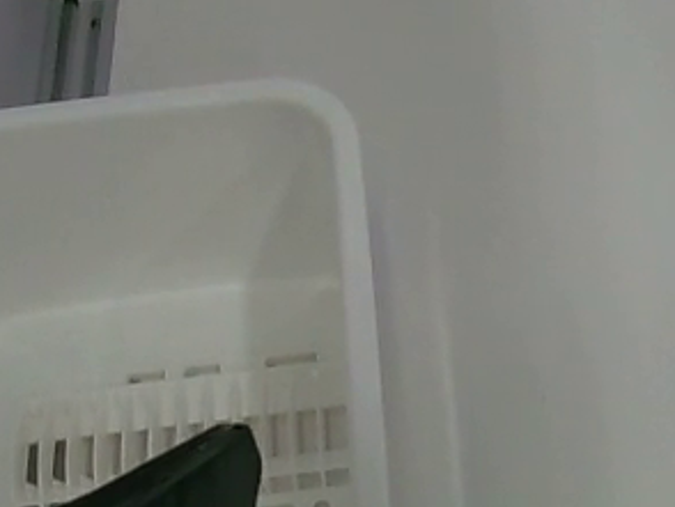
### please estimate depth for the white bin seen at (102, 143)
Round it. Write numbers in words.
Seventeen inches

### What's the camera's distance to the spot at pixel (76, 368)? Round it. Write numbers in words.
Twenty-one inches

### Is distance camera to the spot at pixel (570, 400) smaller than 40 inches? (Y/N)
Y

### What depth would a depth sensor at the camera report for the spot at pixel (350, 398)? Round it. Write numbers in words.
Thirteen inches

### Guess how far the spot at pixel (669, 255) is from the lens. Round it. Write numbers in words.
Twenty inches

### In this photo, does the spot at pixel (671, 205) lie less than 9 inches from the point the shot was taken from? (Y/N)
N

